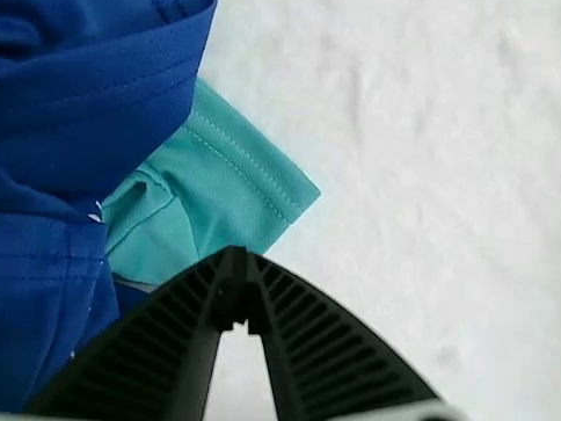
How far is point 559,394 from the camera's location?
21.1 centimetres

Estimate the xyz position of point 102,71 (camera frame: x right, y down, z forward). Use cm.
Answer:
(-4.7, -3.7, 13.6)

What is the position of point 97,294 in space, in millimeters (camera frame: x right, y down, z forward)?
(-60, 27, 172)

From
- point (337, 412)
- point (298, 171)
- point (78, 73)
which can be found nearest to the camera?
point (337, 412)

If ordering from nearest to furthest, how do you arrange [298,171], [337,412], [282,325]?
1. [337,412]
2. [282,325]
3. [298,171]

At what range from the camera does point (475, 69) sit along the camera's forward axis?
179 mm

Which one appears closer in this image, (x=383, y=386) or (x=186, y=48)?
(x=383, y=386)

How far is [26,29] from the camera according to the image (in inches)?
5.37

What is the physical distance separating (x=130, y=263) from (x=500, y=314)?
0.459 ft

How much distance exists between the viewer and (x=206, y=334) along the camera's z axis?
0.108 metres

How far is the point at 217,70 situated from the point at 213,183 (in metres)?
0.040

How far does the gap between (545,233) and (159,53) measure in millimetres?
149

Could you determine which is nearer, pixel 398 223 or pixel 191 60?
pixel 191 60

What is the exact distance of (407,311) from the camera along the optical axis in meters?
0.205

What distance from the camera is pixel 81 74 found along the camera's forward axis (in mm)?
134

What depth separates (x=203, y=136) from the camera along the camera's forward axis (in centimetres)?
18.5

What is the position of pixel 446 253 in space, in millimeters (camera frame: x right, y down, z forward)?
(62, 16, 197)

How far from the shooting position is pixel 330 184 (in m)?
0.192

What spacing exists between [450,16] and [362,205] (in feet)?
0.234

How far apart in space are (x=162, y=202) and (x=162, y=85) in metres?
0.050

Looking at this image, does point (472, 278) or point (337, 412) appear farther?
point (472, 278)

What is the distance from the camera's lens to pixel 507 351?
207 millimetres

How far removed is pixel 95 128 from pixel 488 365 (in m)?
0.170
